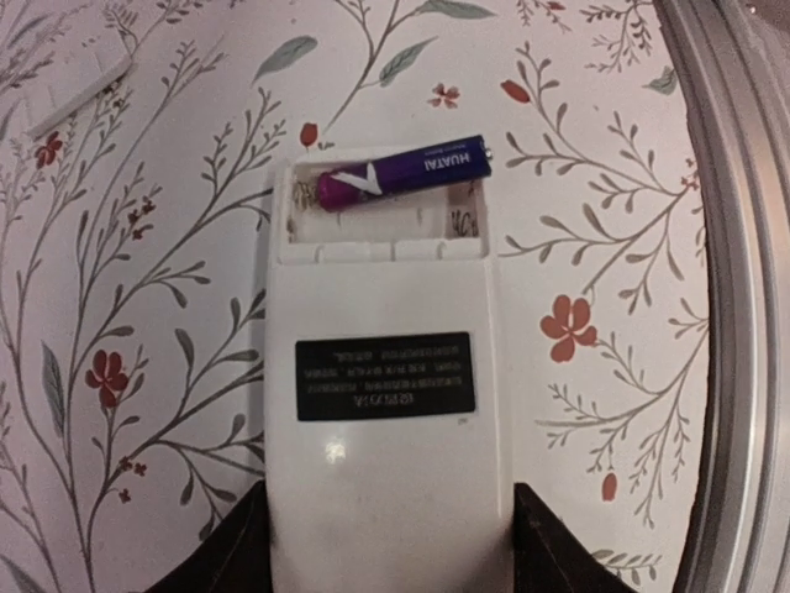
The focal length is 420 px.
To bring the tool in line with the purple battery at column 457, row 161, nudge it right.
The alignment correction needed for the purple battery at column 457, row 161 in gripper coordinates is 15 mm to the right and 73 mm up.
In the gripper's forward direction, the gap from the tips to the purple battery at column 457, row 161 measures 37 mm.
